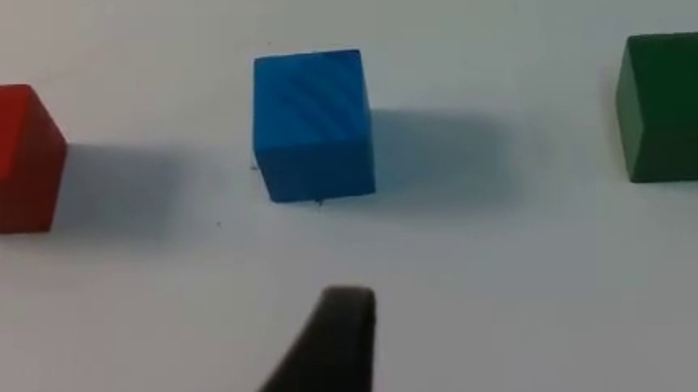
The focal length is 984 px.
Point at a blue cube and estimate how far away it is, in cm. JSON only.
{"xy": [313, 125], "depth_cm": 42.4}
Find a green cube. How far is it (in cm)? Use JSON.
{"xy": [684, 106], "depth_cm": 42.3}
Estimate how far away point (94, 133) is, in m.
0.49
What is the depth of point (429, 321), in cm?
42.3
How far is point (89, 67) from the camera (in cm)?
51.4
